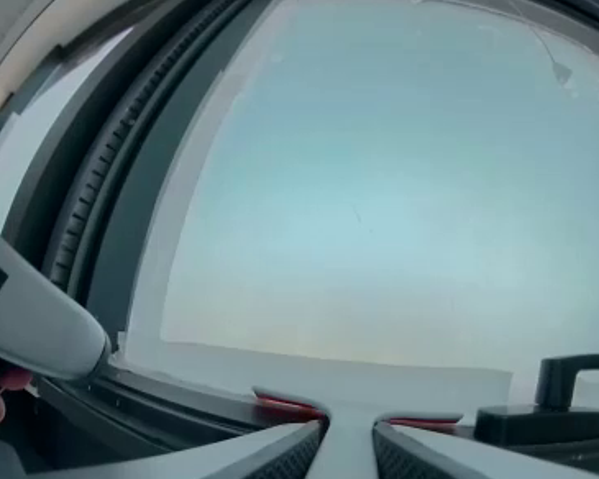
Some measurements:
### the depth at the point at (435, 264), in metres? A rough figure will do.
The camera is 0.18 m from the point at (435, 264).

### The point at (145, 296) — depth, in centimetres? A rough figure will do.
I'd say 24 cm.

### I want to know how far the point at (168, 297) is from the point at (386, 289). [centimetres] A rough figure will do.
Somewhere around 20 cm.

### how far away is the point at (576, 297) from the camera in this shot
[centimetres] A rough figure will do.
14 cm or so.

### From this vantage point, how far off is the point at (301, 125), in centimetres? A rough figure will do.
It's 28 cm away.

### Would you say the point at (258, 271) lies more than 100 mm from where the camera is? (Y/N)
Y

